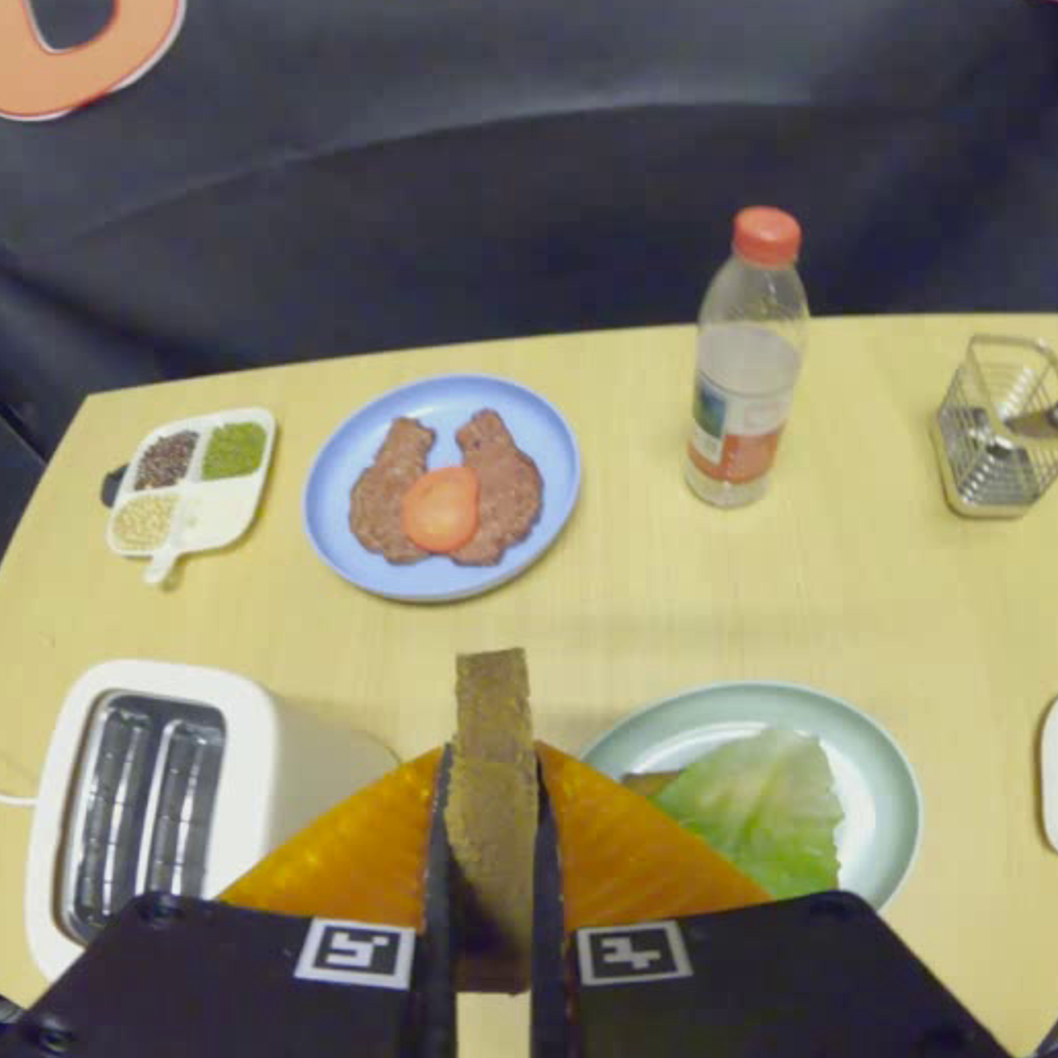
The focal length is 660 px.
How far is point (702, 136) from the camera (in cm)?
52.4
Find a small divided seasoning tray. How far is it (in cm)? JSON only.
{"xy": [185, 505], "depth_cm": 51.0}
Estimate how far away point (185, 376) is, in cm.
76.6
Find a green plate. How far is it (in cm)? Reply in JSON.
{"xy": [733, 710], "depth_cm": 32.8}
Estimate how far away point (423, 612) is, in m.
0.431
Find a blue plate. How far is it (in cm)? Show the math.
Position in the image: (441, 402)
Edge pixels: (306, 489), (577, 489)
Size in pixels = 577 − 306 = 271 px
Physical size ≈ 20.6 cm
Distance from the camera = focal length × physical size / size in pixels = 660 × 20.6 / 271 = 50.2 cm
